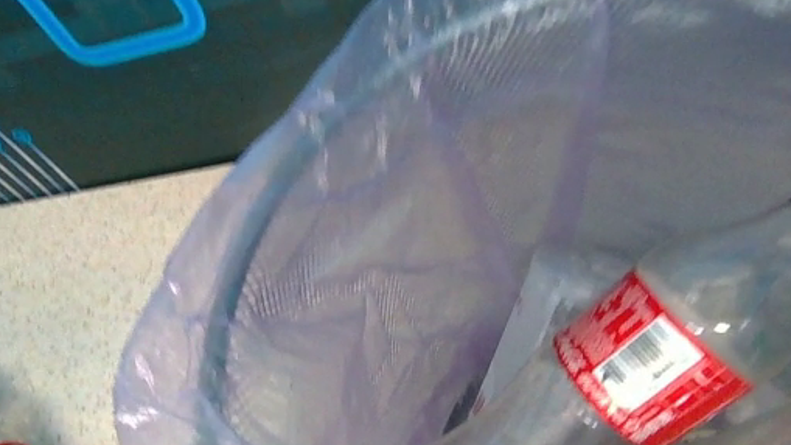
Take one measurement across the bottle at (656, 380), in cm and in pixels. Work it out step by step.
Actual size ≈ 5.8 cm
Edges: (601, 298), (690, 430)
Size in pixels = √((690 - 601)² + (430 - 298)²) = 159 px
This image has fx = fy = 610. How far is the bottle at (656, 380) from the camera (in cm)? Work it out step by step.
Distance from the camera = focal length × actual size / size in pixels = 610 × 5.8 / 159 = 22.3 cm
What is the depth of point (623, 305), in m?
0.232
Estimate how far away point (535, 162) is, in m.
0.273
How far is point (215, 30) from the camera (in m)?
0.485
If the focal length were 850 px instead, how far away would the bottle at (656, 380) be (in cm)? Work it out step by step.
Distance from the camera = focal length × actual size / size in pixels = 850 × 5.8 / 159 = 31.0 cm
